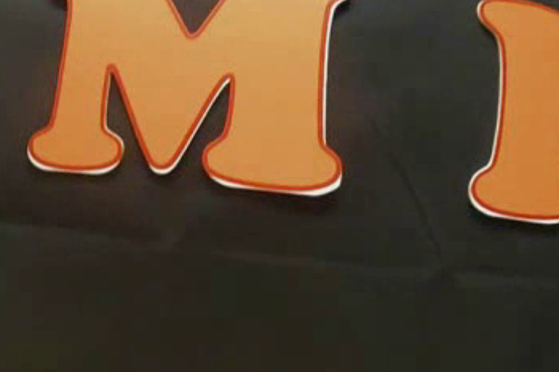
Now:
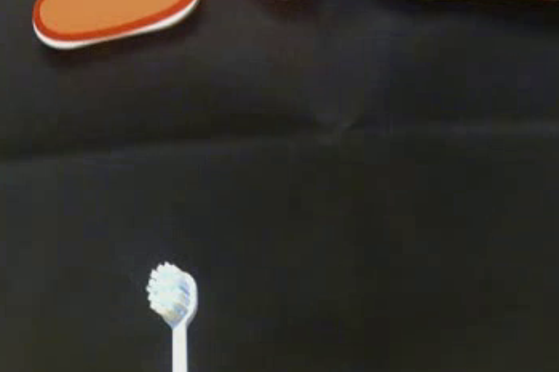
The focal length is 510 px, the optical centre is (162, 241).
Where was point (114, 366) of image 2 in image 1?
[21, 351]
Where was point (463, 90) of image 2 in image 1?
[237, 229]
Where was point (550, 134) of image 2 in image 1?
[280, 256]
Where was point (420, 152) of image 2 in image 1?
[208, 257]
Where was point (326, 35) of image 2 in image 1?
[175, 195]
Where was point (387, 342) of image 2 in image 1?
[178, 352]
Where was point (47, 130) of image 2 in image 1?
[17, 209]
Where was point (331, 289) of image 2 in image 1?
[151, 319]
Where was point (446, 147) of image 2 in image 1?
[221, 256]
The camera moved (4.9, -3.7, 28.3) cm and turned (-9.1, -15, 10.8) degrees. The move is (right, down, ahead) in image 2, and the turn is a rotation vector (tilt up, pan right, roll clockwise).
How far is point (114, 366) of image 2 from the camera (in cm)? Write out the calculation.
In image 1: (21, 351)
Lens distortion: too large to triangulate
Estimated depth ≈ 38.0 cm
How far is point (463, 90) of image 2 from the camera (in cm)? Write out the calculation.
In image 1: (237, 229)
Lens distortion: too large to triangulate
Estimated depth ≈ 23.1 cm
